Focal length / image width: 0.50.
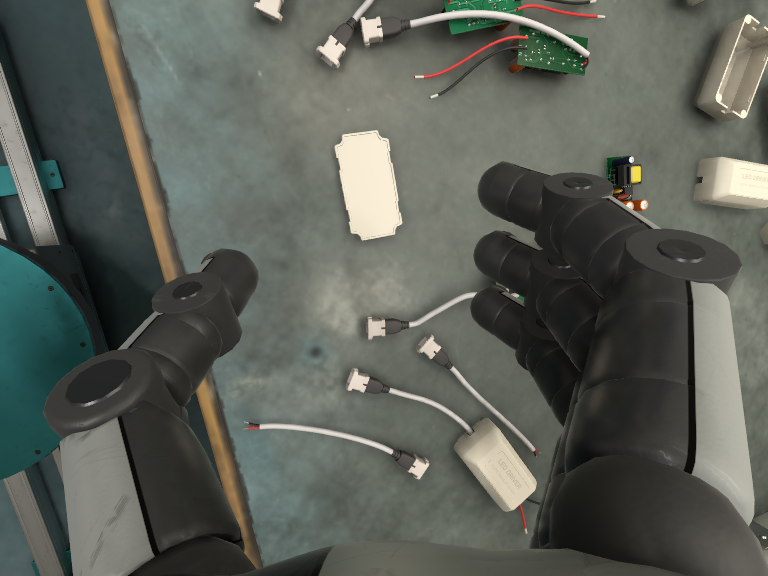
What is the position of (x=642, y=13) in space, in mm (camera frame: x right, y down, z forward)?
(190, -201, 290)

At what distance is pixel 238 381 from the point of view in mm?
250

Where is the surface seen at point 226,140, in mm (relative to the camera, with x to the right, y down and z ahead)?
(-92, -86, 230)

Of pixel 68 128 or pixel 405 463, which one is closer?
pixel 405 463

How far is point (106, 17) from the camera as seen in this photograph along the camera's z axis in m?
0.208

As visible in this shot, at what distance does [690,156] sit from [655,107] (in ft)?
0.173

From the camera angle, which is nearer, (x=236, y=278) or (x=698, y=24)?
(x=236, y=278)

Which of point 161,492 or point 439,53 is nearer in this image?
point 161,492

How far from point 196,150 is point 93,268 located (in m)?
0.848

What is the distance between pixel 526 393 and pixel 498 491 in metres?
0.074

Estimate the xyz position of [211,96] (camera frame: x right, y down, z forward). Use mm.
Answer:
(-98, -109, 225)

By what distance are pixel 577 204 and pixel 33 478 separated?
4.037ft

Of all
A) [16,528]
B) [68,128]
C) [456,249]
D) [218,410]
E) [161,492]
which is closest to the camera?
[161,492]

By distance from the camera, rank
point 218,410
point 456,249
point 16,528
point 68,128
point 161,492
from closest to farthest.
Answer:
point 161,492
point 218,410
point 456,249
point 68,128
point 16,528

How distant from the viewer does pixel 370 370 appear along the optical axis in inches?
10.70

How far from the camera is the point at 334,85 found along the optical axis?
241 millimetres

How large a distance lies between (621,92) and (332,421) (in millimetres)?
319

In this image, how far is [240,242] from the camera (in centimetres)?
23.9

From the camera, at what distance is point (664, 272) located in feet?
0.216

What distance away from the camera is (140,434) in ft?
0.241

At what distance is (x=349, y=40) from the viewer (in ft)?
0.765

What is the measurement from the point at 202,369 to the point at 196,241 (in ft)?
0.500

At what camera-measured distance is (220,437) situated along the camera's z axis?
0.252 metres
